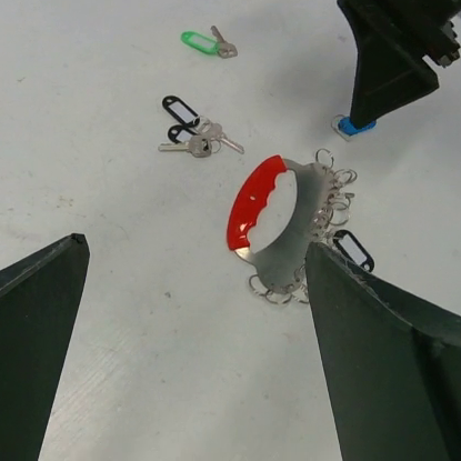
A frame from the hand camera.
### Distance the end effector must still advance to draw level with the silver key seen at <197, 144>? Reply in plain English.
The forward offset of the silver key seen at <197, 144> from the gripper's fingertips along the gripper's axis is 9.5 inches.

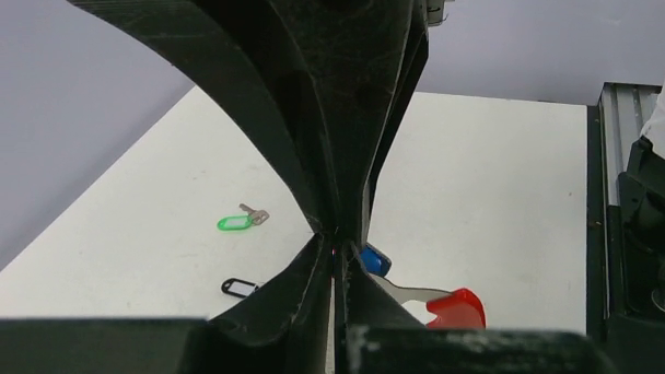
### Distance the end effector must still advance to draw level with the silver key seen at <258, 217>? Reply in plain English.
The forward offset of the silver key seen at <258, 217> from the gripper's fingertips along the gripper's axis is 10.2 inches.

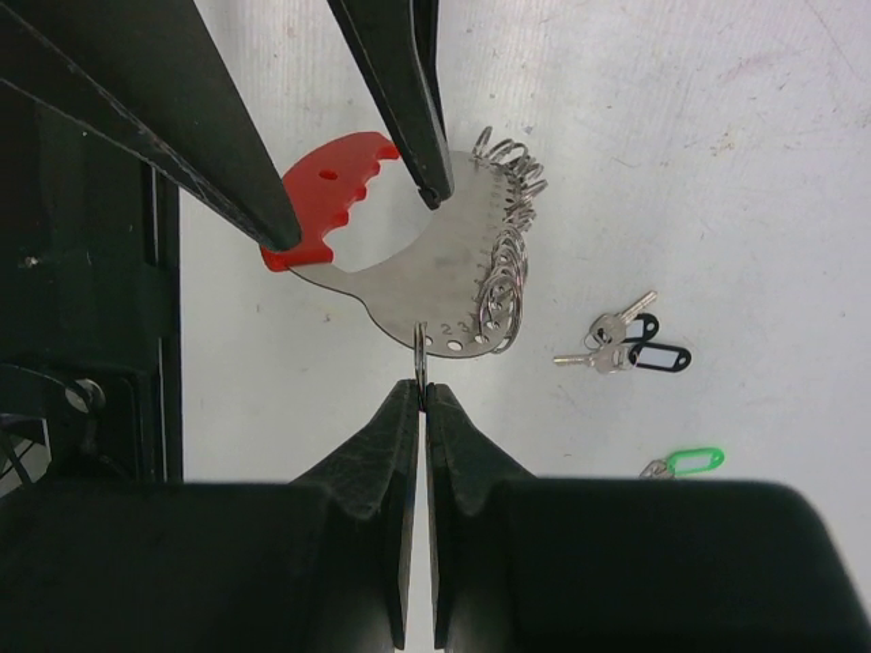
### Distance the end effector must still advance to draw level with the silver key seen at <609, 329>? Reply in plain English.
The forward offset of the silver key seen at <609, 329> from the gripper's fingertips along the gripper's axis is 6.7 inches.

